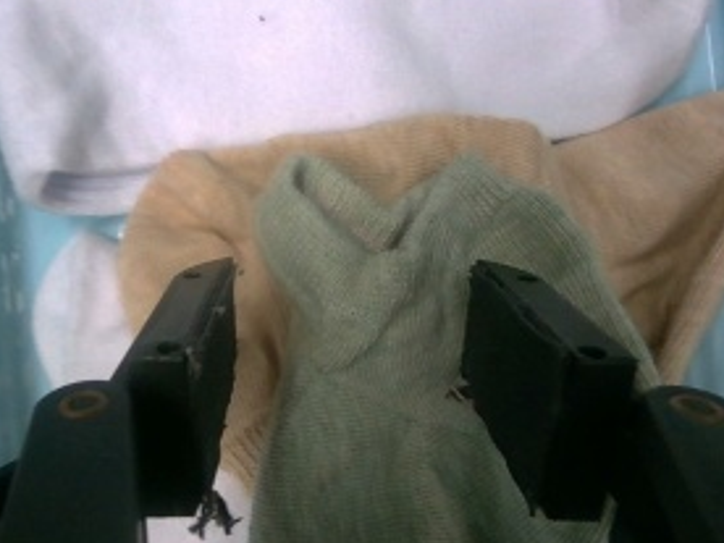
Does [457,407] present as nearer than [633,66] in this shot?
Yes

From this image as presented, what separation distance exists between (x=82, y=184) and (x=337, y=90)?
0.060m

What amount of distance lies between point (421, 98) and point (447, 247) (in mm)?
53

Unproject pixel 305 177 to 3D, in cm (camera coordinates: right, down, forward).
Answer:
(-0.9, -1.5, 9.2)

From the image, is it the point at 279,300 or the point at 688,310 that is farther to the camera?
the point at 688,310

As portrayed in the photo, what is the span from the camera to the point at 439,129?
0.115 meters

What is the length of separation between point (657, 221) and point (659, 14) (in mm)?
47

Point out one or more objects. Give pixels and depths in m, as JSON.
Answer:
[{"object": "grey-green sock", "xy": [371, 400], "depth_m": 0.089}, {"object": "tan sock", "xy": [646, 203], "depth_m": 0.129}]

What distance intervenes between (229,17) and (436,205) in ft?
0.235

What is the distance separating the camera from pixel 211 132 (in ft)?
0.403

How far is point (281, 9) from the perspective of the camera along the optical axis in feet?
0.415

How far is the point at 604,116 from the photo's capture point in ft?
0.447

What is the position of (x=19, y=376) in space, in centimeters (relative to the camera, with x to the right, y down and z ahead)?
(-8.3, 2.6, 13.0)

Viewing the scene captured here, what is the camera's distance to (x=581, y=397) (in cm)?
7.0

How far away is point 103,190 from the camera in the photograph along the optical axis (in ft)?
0.403

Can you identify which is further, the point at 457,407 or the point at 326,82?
the point at 326,82

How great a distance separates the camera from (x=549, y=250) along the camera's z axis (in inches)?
3.59

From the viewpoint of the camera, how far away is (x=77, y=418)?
5.9cm
